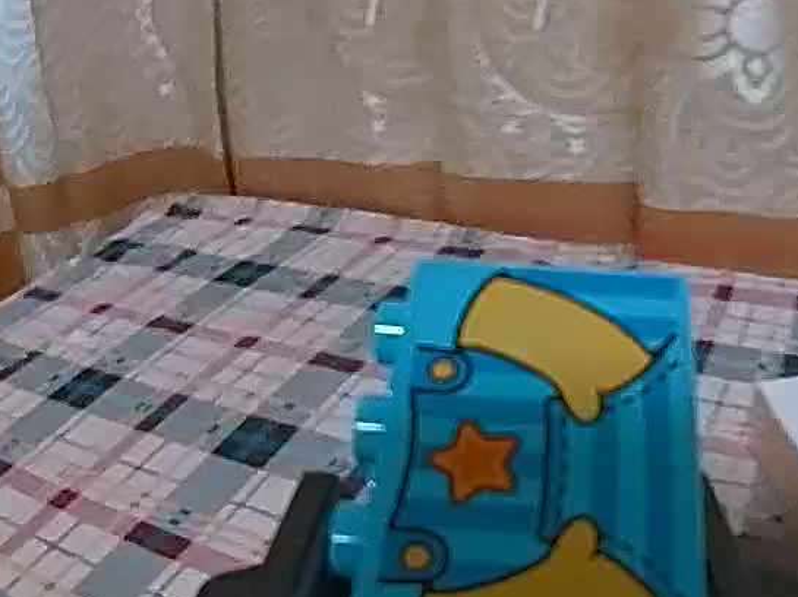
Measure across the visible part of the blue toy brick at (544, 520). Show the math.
True size ≈ 4.1 cm
Opposite edges: (341, 509), (702, 530)
Size in pixels = √((702 − 341)² + (530 − 509)²) = 362 px
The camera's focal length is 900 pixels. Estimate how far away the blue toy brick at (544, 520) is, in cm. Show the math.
Distance = focal length × true size ÷ size in pixels = 900 × 4.1 ÷ 362 = 10.2 cm
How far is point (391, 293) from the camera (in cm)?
38.8
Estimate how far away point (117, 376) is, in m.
0.325
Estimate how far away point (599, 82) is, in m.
0.400
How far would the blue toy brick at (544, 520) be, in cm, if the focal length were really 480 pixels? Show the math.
Distance = focal length × true size ÷ size in pixels = 480 × 4.1 ÷ 362 = 5.4 cm
